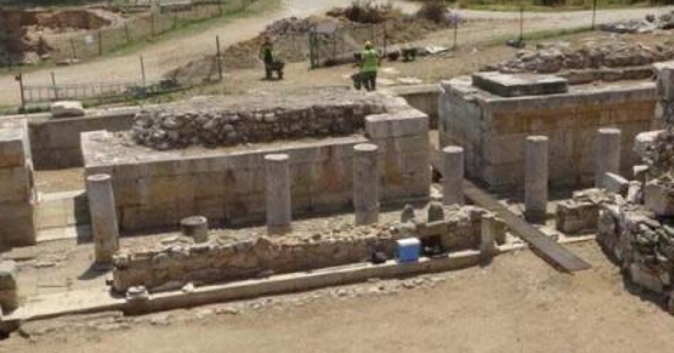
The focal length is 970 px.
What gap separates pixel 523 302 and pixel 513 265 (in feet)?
4.34

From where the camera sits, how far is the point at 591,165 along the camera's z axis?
17.9 metres

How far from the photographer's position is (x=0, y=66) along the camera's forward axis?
36617 mm

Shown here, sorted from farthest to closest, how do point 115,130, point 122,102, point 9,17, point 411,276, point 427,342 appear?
point 9,17 > point 122,102 > point 115,130 > point 411,276 > point 427,342

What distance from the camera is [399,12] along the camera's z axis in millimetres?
39929

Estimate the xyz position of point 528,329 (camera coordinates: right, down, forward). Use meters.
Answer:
(2.35, 1.88, 11.72)

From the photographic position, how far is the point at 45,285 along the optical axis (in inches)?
555

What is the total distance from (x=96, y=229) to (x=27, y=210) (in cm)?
196

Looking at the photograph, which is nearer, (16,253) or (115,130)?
(16,253)

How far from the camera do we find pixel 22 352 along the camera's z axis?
1207 centimetres

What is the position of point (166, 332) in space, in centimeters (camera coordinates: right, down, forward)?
(-210, 194, 1236)

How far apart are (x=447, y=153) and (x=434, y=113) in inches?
267

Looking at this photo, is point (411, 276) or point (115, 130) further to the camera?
point (115, 130)

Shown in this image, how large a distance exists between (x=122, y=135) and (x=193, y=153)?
1.83 metres

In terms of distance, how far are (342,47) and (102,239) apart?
19.5 metres

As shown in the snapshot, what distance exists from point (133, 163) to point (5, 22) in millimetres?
27483

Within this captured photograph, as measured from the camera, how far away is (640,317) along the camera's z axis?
11.6 metres

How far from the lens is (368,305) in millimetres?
12879

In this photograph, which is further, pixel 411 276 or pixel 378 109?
pixel 378 109

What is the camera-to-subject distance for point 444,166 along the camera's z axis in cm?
1594

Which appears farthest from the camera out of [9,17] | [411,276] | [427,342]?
[9,17]

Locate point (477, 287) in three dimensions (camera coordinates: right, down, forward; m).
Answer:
(1.93, 1.53, 13.24)

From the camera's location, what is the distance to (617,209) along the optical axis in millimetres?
13464
